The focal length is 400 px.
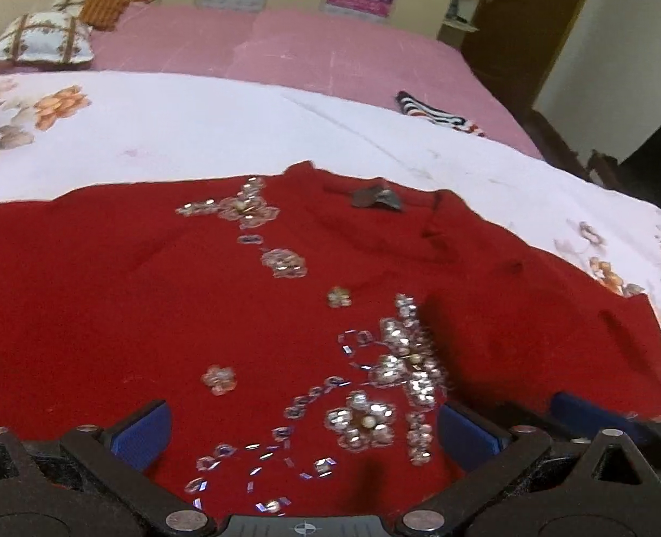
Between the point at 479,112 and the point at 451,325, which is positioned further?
the point at 479,112

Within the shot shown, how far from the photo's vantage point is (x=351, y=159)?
0.35 metres

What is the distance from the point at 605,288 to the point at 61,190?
0.48m

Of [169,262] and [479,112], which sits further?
[479,112]

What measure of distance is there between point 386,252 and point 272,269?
0.08 metres

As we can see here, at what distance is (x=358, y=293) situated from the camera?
0.789 ft

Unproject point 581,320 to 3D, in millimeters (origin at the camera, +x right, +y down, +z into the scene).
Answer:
(206, 37, 281)

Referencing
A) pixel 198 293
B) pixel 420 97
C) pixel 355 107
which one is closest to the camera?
pixel 198 293

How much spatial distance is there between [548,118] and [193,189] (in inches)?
139.06

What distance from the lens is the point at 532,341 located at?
245 millimetres

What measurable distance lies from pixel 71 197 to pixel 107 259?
7.0cm

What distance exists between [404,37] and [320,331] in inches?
69.88

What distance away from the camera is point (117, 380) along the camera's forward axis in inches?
6.62

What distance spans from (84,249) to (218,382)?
122mm

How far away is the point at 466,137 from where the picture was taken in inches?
17.76

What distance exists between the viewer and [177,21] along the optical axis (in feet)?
4.56

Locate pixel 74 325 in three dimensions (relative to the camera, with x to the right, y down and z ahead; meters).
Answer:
(-0.135, 0.028, 0.180)

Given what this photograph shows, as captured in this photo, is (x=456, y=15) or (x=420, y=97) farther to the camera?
(x=456, y=15)

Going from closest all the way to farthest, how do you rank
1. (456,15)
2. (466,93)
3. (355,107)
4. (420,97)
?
(355,107) < (420,97) < (466,93) < (456,15)

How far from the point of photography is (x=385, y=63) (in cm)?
123.5

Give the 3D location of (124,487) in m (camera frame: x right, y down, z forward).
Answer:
(-0.040, 0.042, 0.063)

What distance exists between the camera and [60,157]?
10.76 inches

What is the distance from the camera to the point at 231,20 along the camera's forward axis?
1.47 metres
